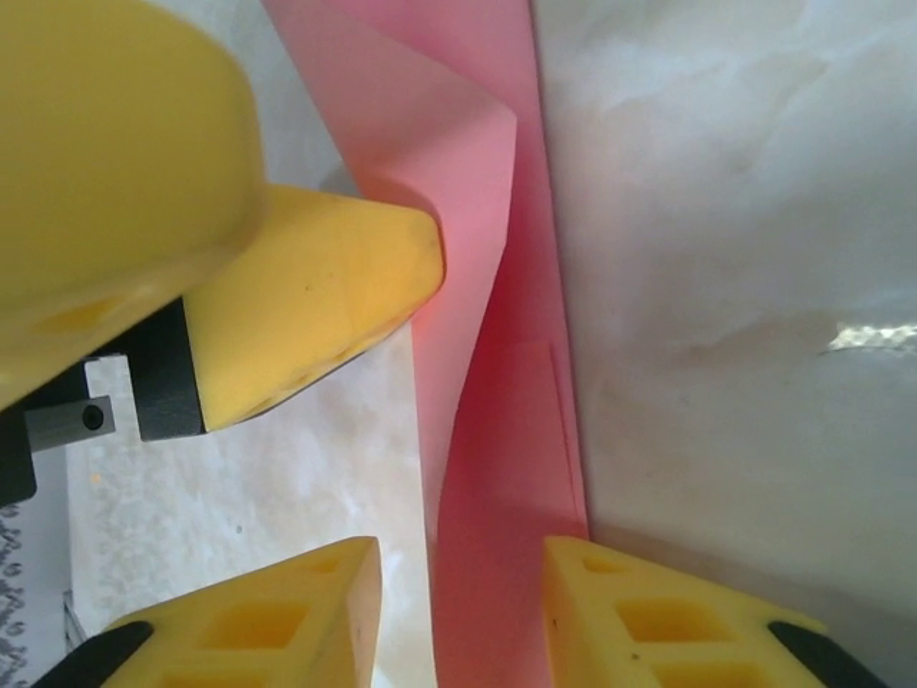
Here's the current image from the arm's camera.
The left/right gap between the gripper fingers and the paper seen at [421, 86] measures 0.3in to the left.
The end-effector-frame vertical offset from the gripper line to the paper seen at [421, 86] comes out to 2.8in up.
The fingertips would draw level with the paper seen at [421, 86] after a forward move of 2.0in.
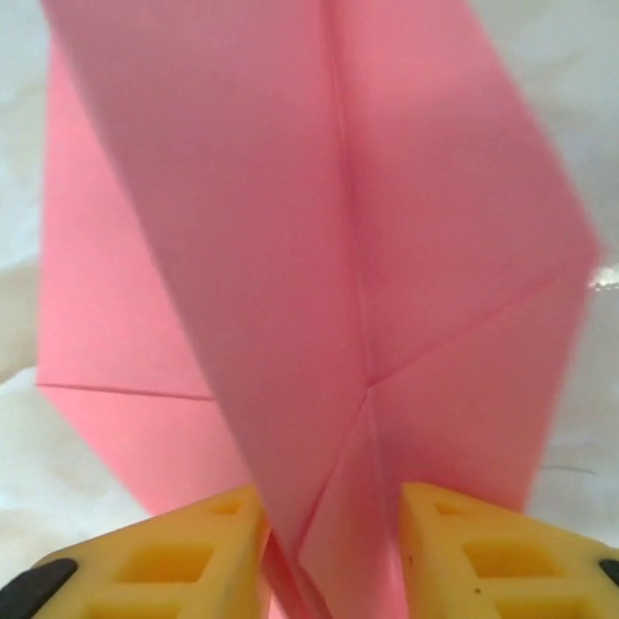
The end-effector-frame vertical offset from the gripper line to the paper seen at [343, 185] comes out to 2.0in up.
The fingertips would draw level with the paper seen at [343, 185] after a forward move of 1.3in.
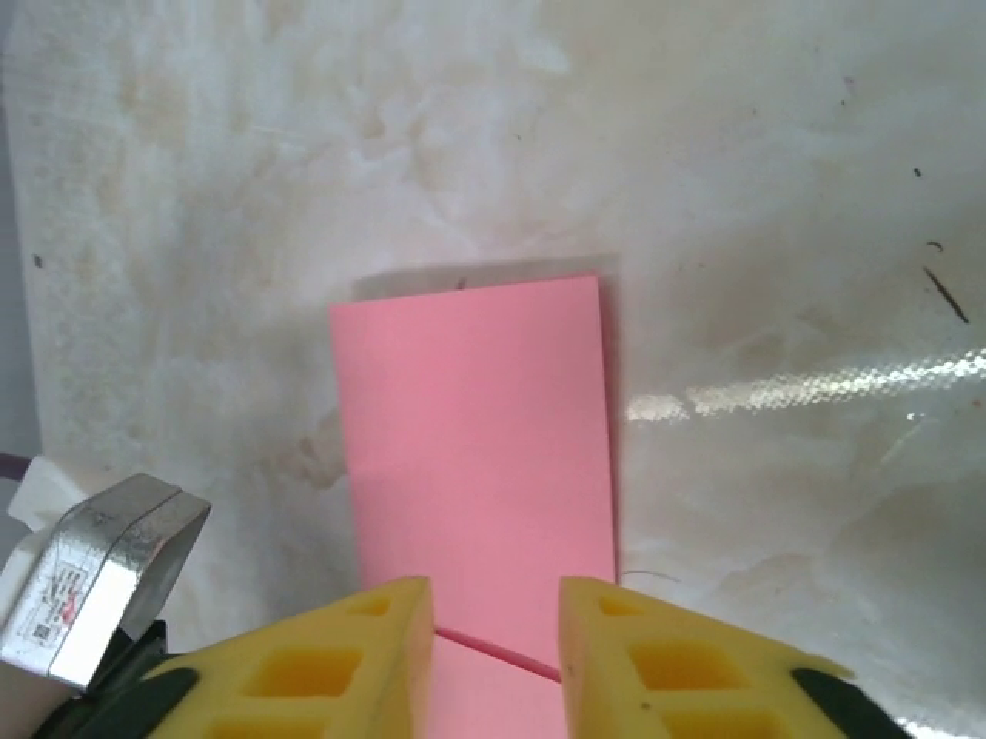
The fingertips would draw level with the pink paper seen at [473, 391] after a forward move of 3.1in.
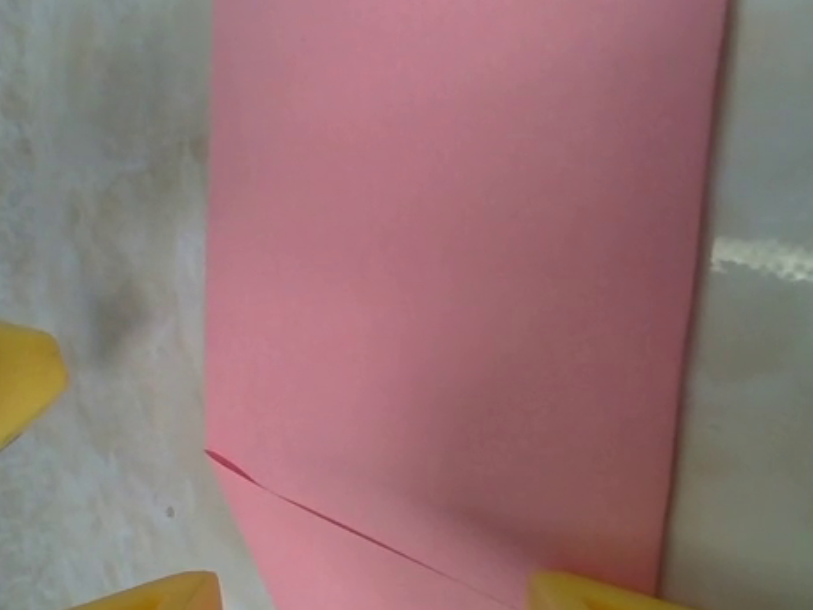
The fingertips would draw level with the paper seen at [466, 97] after a forward move of 1.5in.
